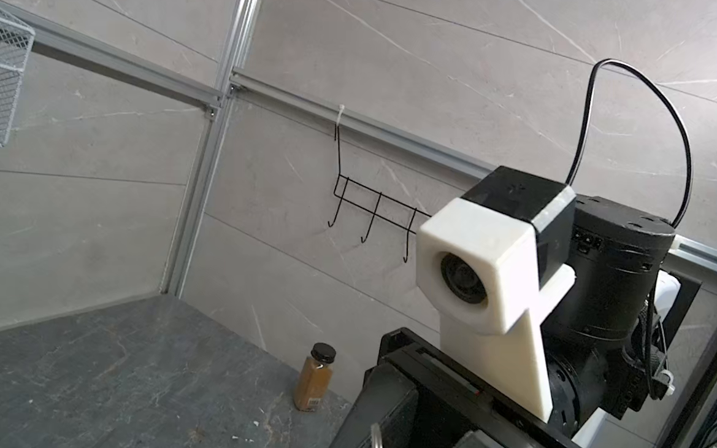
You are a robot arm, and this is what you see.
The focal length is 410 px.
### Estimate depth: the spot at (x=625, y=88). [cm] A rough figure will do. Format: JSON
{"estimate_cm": 66}

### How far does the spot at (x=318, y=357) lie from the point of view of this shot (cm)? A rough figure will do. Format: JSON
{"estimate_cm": 70}

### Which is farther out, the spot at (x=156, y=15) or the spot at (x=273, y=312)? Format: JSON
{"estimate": "spot at (x=273, y=312)"}

